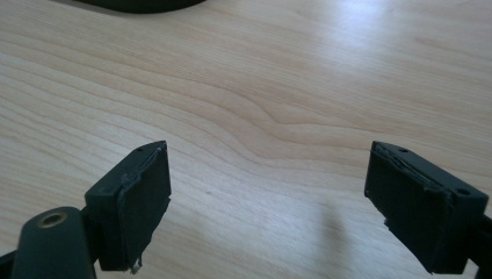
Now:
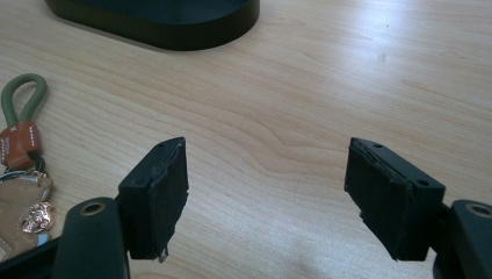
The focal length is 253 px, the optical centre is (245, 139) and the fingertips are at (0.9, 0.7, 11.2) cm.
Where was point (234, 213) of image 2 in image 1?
[217, 216]
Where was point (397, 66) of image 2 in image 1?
[407, 22]
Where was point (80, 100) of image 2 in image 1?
[12, 79]
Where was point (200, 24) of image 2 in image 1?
out of view
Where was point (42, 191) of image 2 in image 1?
out of view
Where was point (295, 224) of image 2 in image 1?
[297, 226]
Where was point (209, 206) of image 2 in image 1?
[182, 208]
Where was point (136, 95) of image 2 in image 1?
[86, 70]
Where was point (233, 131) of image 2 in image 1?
[212, 109]
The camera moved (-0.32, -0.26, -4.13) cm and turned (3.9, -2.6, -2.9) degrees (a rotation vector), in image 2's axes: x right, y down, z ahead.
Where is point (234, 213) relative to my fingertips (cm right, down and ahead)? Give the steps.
Same point in image 1: (217, 216)
Lens distortion: small
Corrected for the turn = (217, 216) rotated by (-3.9, 2.6, 2.9) degrees = (224, 234)
Parallax in y = 234 - 213 = 21 px
Pixels from centre = 234 - 139 = 95 px
Depth = (focal length * move down - pixels from centre * move ahead) / parallax = (253 * (-0.26) - 95 * (-4.13)) / 21 = (-65.78 - (-392.35)) / 21 = 326.57 / 21 = 15.6 cm
Right of the camera = (x - centre x) * depth / focal length = (234 - 245) * 15.6 / 253 = -0.7 cm
Down from the camera = (y - centre y) * depth / focal length = (213 - 139) * 15.6 / 253 = 4.6 cm
Offset = (right, down, depth) - fingertips = (-0.7, 4.6, 15.6) - (0.9, 0.7, 11.2) = (-1.6, 3.9, 4.4) cm
Between the fingers? no
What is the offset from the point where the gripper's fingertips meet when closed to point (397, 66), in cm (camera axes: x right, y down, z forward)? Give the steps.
Same point in image 1: (407, 22)
Lens distortion: small
Corrected for the turn = (407, 22) rotated by (-3.9, 2.6, 2.9) degrees = (424, 48)
Parallax in x = 424 - 397 = 27 px
Pixels from centre = 424 - 245 = 179 px
Depth = (focal length * move right - pixels from centre * move ahead) / parallax = (253 * (-0.32) - 179 * (-4.13)) / 27 = (-80.96 - (-739.27)) / 27 = 658.31 / 27 = 24.4 cm
Right of the camera = (x - centre x) * depth / focal length = (397 - 245) * 24.4 / 253 = 14.7 cm
Down from the camera = (y - centre y) * depth / focal length = (66 - 139) * 24.4 / 253 = -7.0 cm
Offset = (right, down, depth) - fingertips = (14.7, -7.0, 24.4) - (0.9, 0.7, 11.2) = (13.8, -7.7, 13.2) cm
Between the fingers? no
